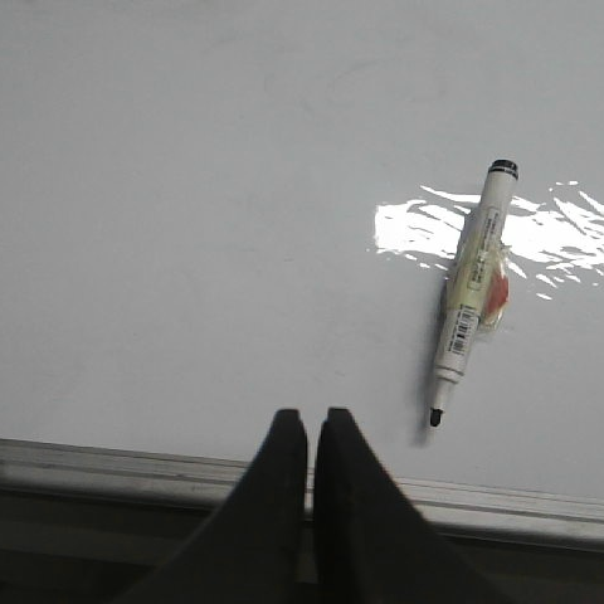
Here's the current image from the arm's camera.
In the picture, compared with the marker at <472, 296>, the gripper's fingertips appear lower.
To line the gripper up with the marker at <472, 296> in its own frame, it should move 7.8 cm right and 4.1 cm down.
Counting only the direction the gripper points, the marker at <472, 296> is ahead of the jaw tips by 17.7 cm.
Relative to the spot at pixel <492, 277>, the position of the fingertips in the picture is lower.
